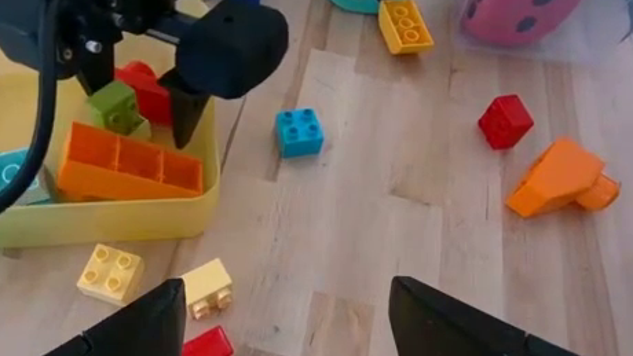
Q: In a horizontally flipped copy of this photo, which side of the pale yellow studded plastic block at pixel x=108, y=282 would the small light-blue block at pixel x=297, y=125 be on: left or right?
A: Left
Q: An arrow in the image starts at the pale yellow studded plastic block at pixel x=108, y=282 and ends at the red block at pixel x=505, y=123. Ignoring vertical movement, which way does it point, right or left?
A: Right
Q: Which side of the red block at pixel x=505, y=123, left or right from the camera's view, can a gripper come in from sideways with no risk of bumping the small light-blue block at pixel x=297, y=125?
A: Right
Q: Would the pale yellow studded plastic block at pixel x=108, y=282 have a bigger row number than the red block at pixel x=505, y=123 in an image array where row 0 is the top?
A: Yes
